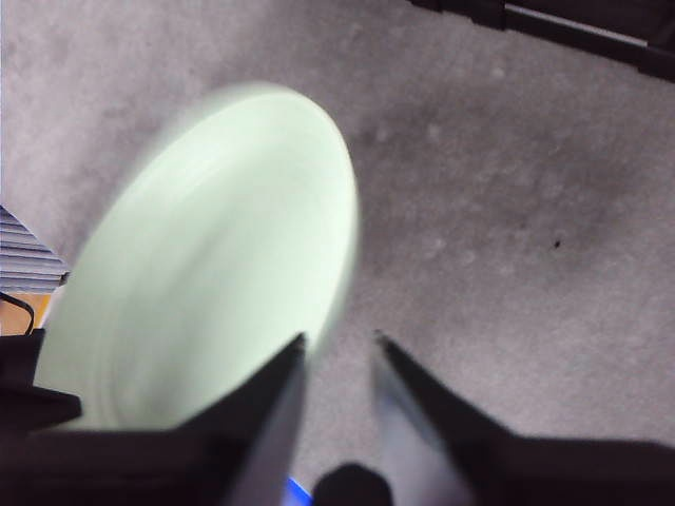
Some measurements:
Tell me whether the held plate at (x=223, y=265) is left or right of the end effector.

Left

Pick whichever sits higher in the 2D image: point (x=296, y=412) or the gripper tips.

The gripper tips

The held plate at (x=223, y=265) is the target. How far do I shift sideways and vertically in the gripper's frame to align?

Left by 7 centimeters and down by 3 centimeters

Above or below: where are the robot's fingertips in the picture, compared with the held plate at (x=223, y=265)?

Below

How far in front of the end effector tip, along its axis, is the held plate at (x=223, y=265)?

Approx. 13 centimeters

